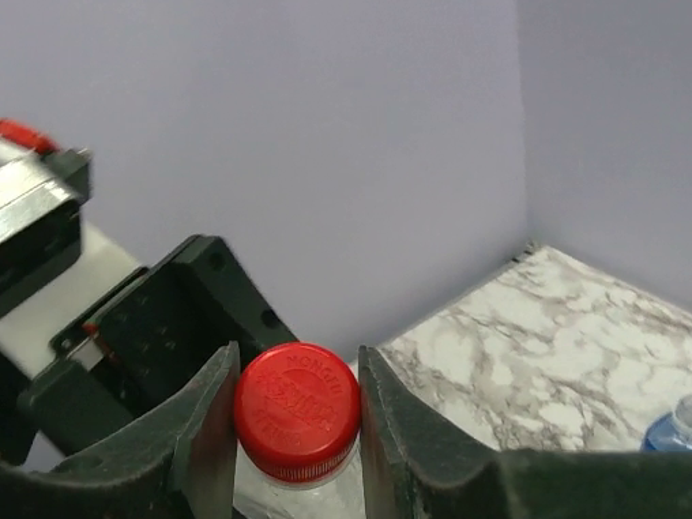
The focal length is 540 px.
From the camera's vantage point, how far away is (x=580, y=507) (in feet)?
0.102

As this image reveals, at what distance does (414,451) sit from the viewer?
0.076 meters

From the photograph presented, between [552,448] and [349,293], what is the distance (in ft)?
1.157

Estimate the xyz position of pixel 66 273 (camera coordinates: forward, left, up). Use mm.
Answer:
(196, 105, -5)

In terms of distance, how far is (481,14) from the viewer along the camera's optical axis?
0.746 meters

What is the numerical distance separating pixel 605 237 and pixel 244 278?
30.35 inches

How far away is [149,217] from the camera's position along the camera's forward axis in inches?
24.18

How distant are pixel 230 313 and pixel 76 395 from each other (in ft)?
0.205

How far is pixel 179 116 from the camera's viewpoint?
23.13 inches

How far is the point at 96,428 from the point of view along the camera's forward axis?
16.9 cm

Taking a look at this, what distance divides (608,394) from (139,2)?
28.01 inches

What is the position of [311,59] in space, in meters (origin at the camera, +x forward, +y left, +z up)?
(0.642, 0.042, 0.236)

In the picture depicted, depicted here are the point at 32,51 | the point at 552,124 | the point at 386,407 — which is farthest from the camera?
the point at 552,124

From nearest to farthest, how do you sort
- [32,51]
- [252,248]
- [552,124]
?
[32,51]
[252,248]
[552,124]

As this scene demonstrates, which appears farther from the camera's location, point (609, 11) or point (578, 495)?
point (609, 11)

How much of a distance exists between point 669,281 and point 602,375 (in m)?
0.186

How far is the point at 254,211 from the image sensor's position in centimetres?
68.3

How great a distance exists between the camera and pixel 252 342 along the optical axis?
209 millimetres

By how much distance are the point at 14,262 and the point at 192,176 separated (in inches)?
18.71

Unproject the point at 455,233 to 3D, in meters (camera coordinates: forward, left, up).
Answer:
(0.894, -0.180, 0.042)

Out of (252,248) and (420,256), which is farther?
(420,256)

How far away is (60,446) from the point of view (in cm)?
16.2

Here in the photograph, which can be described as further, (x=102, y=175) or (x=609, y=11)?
(x=609, y=11)
